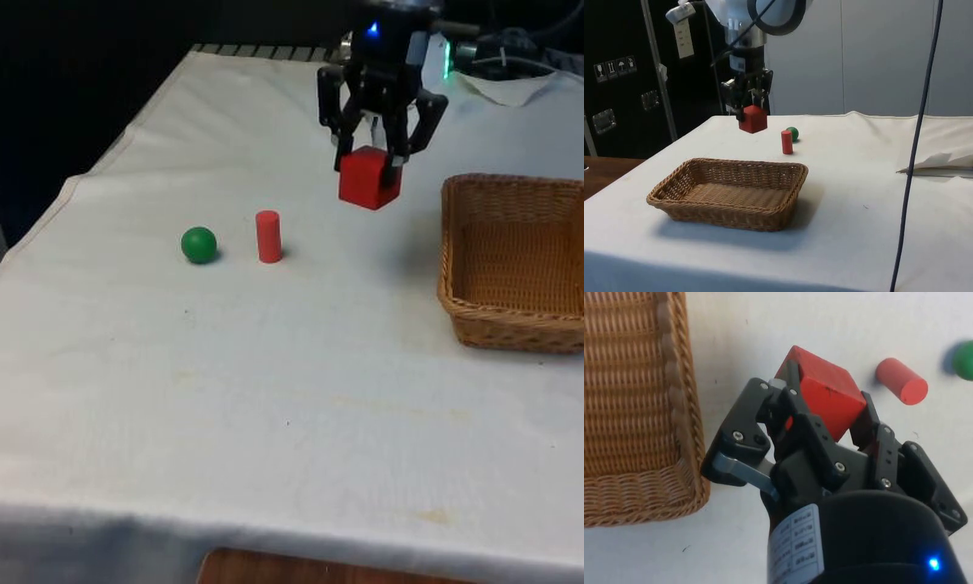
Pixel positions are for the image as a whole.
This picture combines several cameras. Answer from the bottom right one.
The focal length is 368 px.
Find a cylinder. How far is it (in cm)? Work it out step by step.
Location: (901, 381)
Edges: (892, 391), (910, 370)
Span in the image = √((910 - 892)² + (391 - 370)²) = 28 px
True span ≈ 2.7 cm
Depth = focal length × true span / span in the image = 368 × 2.7 / 28 = 35.5 cm
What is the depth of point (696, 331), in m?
0.357
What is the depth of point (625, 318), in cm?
32.9
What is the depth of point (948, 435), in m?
0.476
